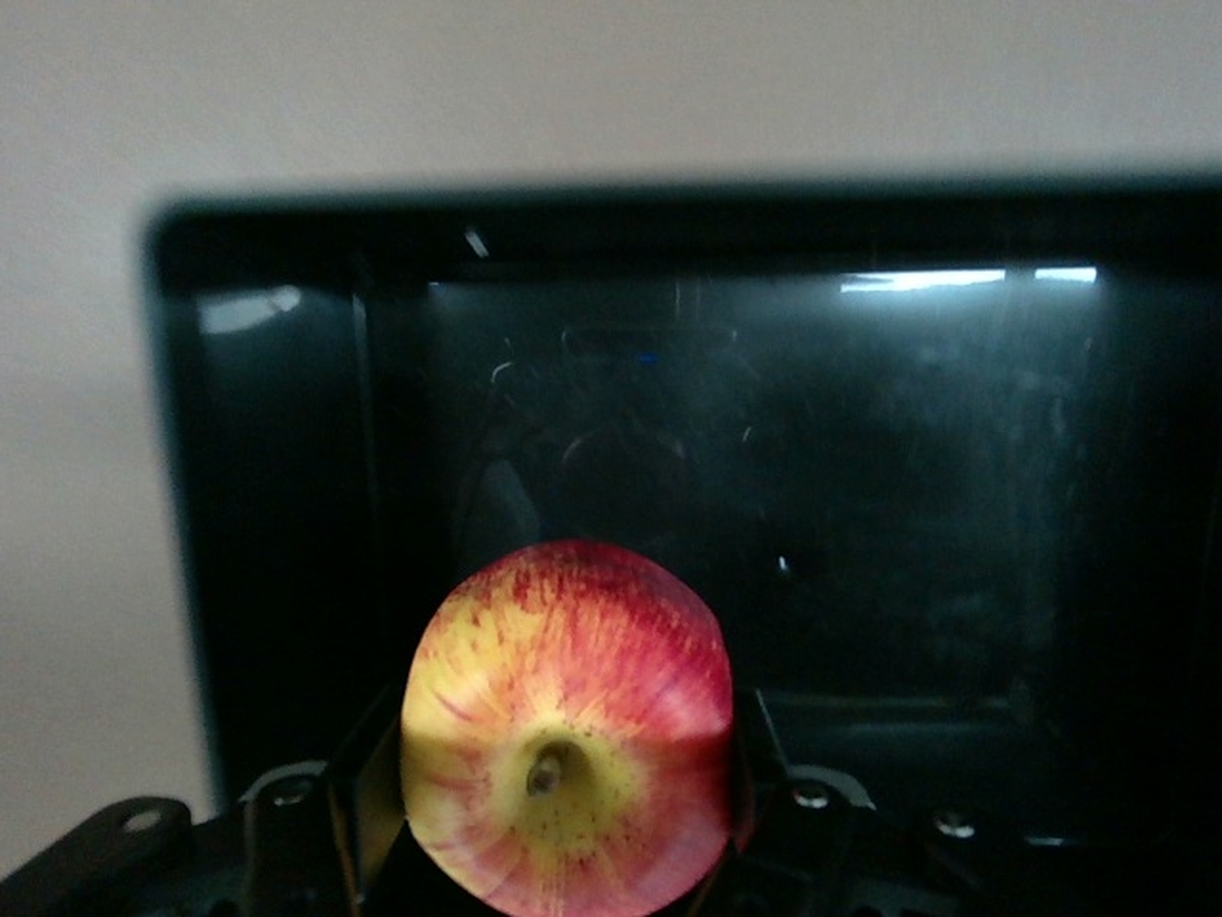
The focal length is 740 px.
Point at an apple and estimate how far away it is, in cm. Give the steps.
Pixel: (569, 705)
Opposite edges: (403, 728), (730, 728)
Span in the image = 730 - 403 = 327 px
Real span ~ 5.9 cm
Depth = focal length * real span / span in the image = 740 * 5.9 / 327 = 13.4 cm
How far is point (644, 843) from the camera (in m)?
0.13
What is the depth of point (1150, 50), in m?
0.23
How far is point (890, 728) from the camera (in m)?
0.28
